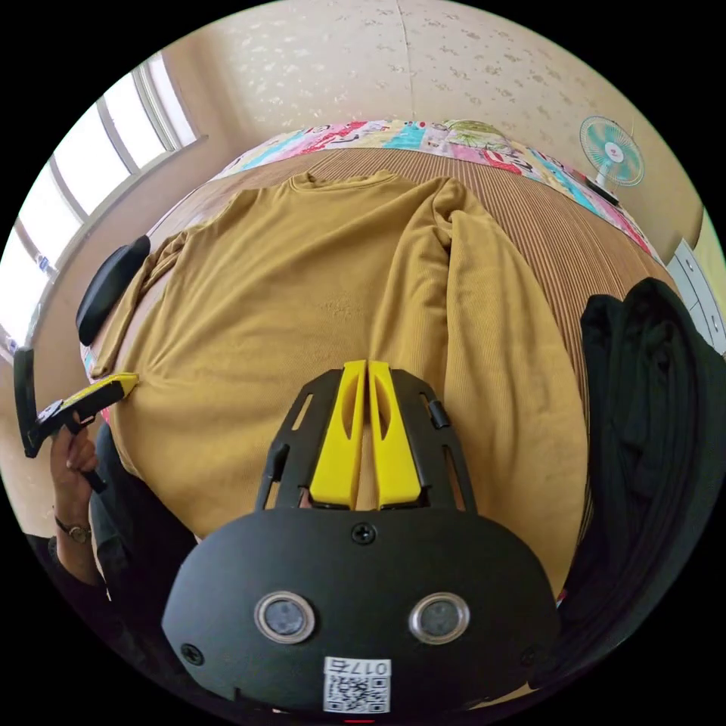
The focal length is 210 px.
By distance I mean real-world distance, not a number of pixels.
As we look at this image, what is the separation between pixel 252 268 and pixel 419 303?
211 mm

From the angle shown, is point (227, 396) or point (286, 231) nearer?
point (227, 396)

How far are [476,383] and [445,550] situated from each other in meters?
0.139

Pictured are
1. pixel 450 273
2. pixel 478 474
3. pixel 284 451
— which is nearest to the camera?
pixel 284 451

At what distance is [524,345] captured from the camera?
6.65 inches

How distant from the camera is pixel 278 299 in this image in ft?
0.677

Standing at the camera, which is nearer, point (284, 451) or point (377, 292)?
point (284, 451)

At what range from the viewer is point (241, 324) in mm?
198

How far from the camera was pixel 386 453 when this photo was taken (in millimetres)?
72

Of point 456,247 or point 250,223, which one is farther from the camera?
point 250,223

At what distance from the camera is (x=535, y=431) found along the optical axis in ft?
0.459

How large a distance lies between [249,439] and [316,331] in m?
0.108

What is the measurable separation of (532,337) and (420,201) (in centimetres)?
24.2

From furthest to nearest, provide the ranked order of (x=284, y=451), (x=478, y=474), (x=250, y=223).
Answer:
(x=250, y=223) → (x=478, y=474) → (x=284, y=451)

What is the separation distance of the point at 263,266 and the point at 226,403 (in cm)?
17.5

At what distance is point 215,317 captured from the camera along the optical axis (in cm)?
20.7

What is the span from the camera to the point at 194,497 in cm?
13.2

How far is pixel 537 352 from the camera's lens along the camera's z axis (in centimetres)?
16.6

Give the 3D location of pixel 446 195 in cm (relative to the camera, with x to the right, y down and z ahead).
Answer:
(12.7, -26.2, 23.7)

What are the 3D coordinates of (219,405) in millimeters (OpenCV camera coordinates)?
(-127, 30, 164)

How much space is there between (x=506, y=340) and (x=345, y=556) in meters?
0.203

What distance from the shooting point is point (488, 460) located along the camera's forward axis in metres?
0.137

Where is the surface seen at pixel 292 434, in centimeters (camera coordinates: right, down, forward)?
(-2.7, 2.4, 7.8)
